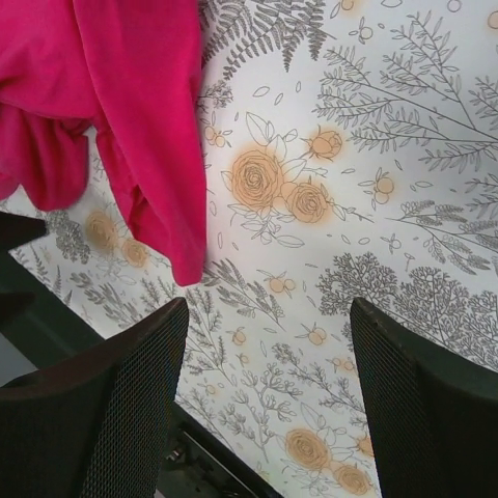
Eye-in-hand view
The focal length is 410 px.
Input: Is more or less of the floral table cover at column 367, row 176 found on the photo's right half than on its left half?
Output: more
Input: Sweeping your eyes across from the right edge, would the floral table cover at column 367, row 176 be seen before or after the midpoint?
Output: before
